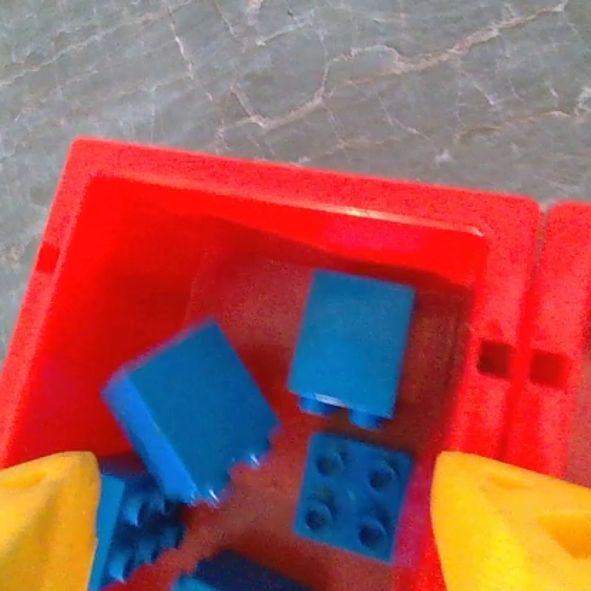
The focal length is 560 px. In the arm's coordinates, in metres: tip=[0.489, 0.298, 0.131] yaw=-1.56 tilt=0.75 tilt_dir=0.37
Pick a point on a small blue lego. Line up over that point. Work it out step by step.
Small blue lego: at (355, 482)
Going straight down, the gripper lands at: (350, 446)
Offset right in the picture ~ 0.002 m
Offset up in the picture ~ -0.011 m
Picture right, in the arm's axes = (cos(yaw), sin(yaw)) = (cos(-1.56), sin(-1.56)) = (0.011, -1.000)
Picture up, in the arm's axes = (-sin(yaw), cos(yaw)) = (1.000, 0.011)
Move = offset right * picture right + offset up * picture up = 0.002 * (0.011, -1.000) + (-0.011) * (1.000, 0.011) = (-0.011, -0.002) m
Goal = tip + move = (0.489, 0.298) + (-0.011, -0.002) = (0.478, 0.296) m
Distance to move = sqrt((-0.011)**2 + (-0.002)**2) = 0.011 m
Already lined up (within 0.02 m)? 0.011 < 0.02, so yes
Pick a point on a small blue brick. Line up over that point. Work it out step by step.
Small blue brick: at (140, 524)
Going straight down, the gripper lands at: (350, 446)
Offset right in the picture ~ -0.060 m
Offset up in the picture ~ -0.023 m
Picture right, in the arm's axes = (cos(yaw), sin(yaw)) = (cos(-1.56), sin(-1.56)) = (0.011, -1.000)
Picture up, in the arm's axes = (-sin(yaw), cos(yaw)) = (1.000, 0.011)
Move = offset right * picture right + offset up * picture up = -0.060 * (0.011, -1.000) + (-0.023) * (1.000, 0.011) = (-0.024, 0.060) m
Goal = tip + move = (0.489, 0.298) + (-0.024, 0.060) = (0.465, 0.358) m
Distance to move = sqrt((-0.024)**2 + 0.060**2) = 0.065 m
Already lined up (within 0.02 m)? 0.065 >= 0.02, so no
